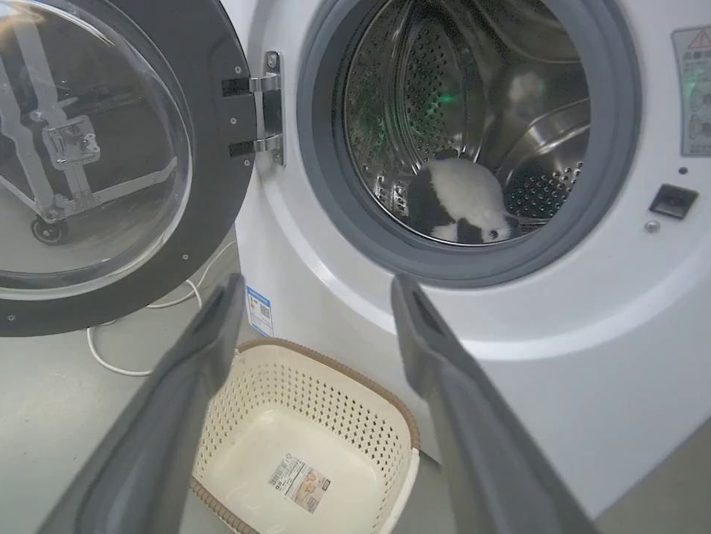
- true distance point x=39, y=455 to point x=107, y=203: 50.8 cm
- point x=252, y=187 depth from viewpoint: 54.4 cm
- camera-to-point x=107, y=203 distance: 32.5 cm
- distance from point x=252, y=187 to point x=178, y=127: 22.2 cm
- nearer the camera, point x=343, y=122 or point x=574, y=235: point x=574, y=235
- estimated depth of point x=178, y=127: 32.2 cm
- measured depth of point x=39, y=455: 52.3 cm
